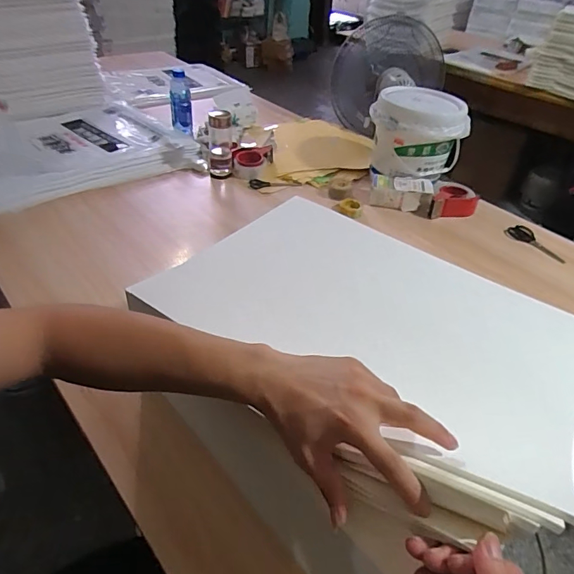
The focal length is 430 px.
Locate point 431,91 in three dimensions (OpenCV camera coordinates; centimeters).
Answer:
(45.7, -62.0, 131.2)

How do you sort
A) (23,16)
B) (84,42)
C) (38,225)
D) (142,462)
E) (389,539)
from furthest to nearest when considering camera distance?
(84,42) > (23,16) > (38,225) > (142,462) > (389,539)

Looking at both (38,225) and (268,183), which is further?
(268,183)

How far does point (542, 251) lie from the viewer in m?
1.110

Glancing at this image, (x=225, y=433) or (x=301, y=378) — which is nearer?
(x=301, y=378)

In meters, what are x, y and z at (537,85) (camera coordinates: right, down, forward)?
(1.387, -1.115, 2.281)

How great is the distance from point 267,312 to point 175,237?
18.18 inches

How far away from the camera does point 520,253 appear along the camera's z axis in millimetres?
1104

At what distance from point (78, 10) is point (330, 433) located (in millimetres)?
1520

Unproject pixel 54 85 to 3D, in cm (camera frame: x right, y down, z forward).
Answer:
(-73.7, -63.9, 133.6)

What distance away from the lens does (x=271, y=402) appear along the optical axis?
38.8cm

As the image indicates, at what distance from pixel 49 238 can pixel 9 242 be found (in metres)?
0.085

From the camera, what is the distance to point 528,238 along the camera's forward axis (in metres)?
1.141

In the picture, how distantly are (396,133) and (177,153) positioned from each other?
654mm

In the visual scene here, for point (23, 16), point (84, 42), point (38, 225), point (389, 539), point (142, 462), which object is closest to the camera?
point (389, 539)

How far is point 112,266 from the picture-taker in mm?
1014

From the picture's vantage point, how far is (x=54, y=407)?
5.133 ft

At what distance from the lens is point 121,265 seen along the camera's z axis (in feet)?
3.330

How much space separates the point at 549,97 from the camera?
2.298 meters

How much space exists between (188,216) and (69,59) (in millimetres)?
721

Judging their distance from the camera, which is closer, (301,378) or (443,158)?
(301,378)

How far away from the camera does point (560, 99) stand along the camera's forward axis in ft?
7.329

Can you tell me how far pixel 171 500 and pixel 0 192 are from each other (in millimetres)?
916
